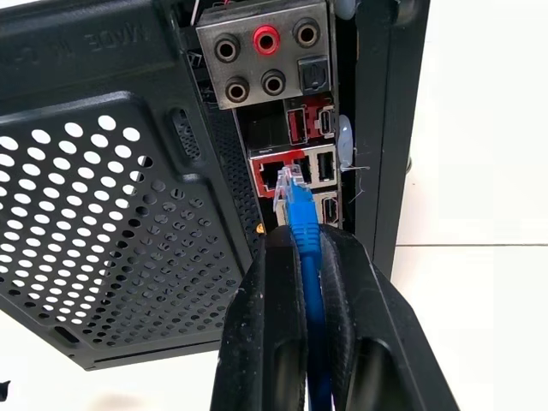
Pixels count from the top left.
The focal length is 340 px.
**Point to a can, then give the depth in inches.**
can't see any can

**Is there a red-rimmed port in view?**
yes

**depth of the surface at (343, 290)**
2.6 in

